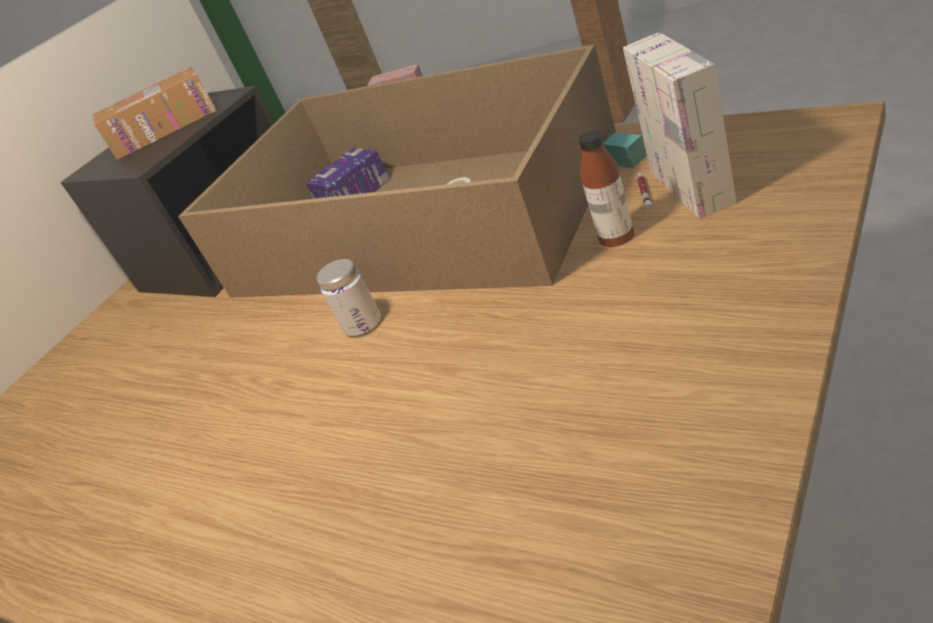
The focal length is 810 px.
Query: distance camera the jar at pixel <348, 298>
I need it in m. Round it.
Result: 1.1
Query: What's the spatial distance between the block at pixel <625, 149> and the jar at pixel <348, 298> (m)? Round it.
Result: 0.5
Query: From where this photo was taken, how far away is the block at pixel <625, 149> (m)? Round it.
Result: 1.3
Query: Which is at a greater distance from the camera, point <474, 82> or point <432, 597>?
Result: point <474, 82>
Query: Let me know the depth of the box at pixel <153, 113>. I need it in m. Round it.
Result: 1.4
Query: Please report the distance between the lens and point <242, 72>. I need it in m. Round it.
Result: 3.8
